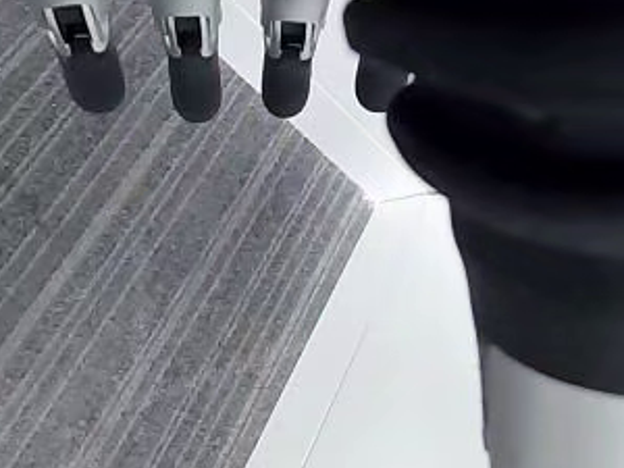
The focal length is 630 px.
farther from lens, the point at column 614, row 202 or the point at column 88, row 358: the point at column 88, row 358
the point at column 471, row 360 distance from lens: 52.2 cm
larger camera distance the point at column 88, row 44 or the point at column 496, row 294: the point at column 88, row 44
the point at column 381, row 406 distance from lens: 54.2 cm
